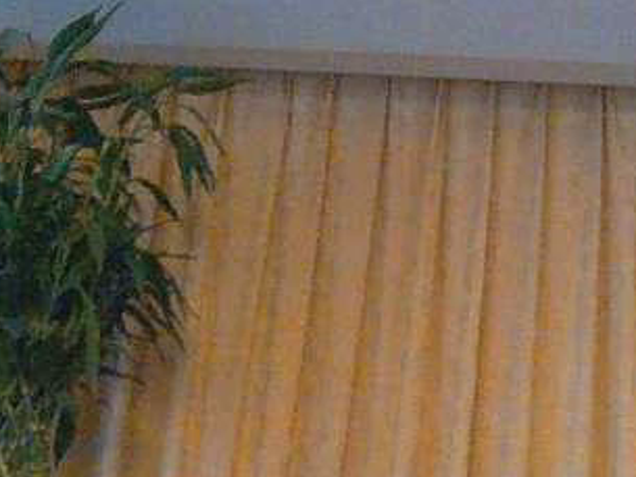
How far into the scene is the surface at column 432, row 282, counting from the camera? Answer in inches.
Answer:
100.6 in
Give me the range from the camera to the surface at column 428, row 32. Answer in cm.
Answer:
238.6 cm
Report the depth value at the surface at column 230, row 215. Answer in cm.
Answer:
272.0 cm
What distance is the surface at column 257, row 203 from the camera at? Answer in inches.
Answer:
107.1 in
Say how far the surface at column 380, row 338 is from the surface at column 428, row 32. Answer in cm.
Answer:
90.7 cm
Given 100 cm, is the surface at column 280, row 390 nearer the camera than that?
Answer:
no
